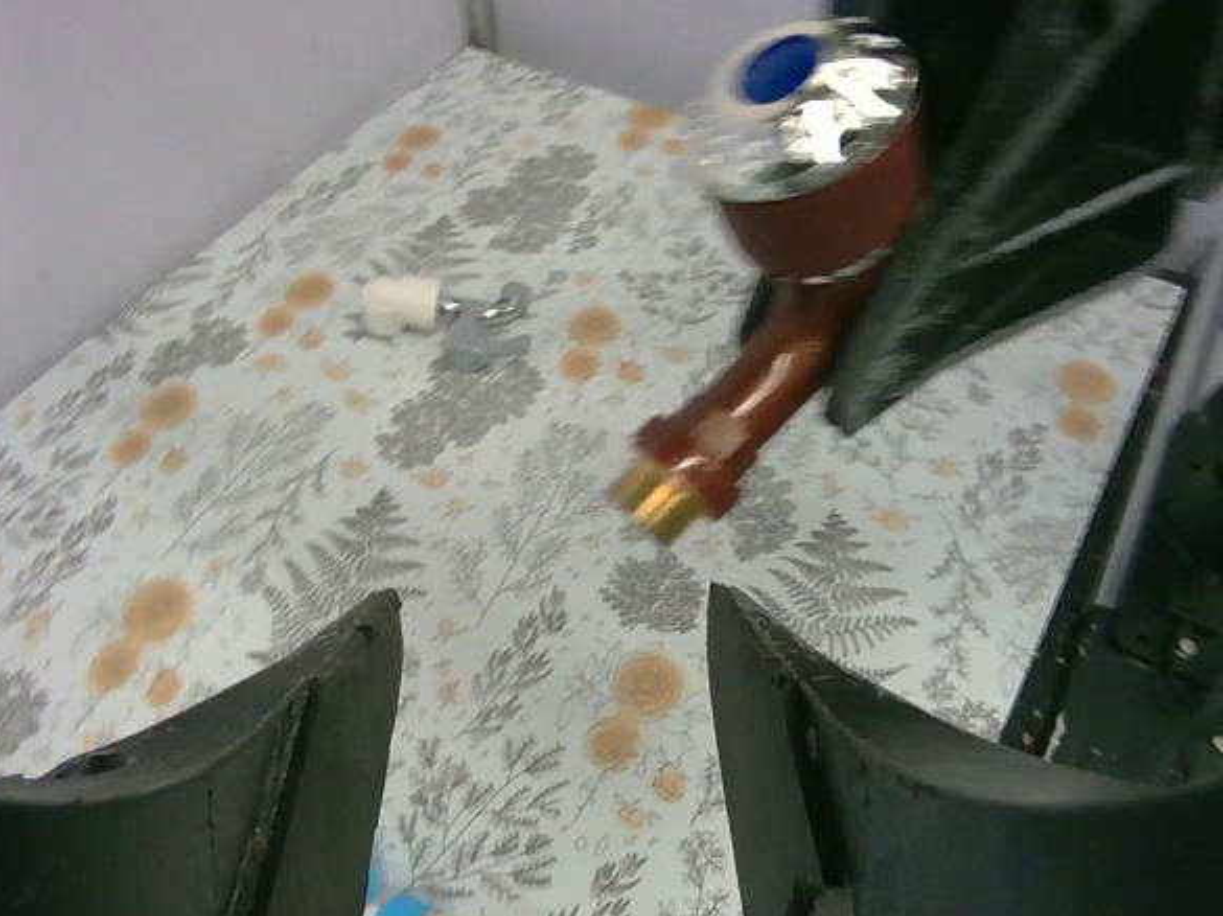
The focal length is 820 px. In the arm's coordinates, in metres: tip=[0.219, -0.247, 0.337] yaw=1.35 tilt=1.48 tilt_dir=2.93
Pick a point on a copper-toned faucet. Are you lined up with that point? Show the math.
Copper-toned faucet: pixel (808, 134)
Spot straight below the gripper: (612, 908)
Gap right in the image ≈ 0.046 m
Gap up in the image ≈ 0.052 m
Image right, in the arm's axes = (cos(yaw), sin(yaw)) = (cos(1.35), sin(1.35)) = (0.219, 0.976)
Image up, in the arm's axes = (-sin(yaw), cos(yaw)) = (-0.976, 0.219)
Move = gap right × image right + gap up × image up = 0.046 × (0.219, 0.976) + 0.052 × (-0.976, 0.219) = (-0.041, 0.056) m
Goal = tip + move = (0.219, -0.247) + (-0.041, 0.056) = (0.178, -0.191) m
Distance to move = √((-0.041)² + 0.056²) = 0.069 m
Lined up (within 0.02 m)? 0.069 ≥ 0.02, so no
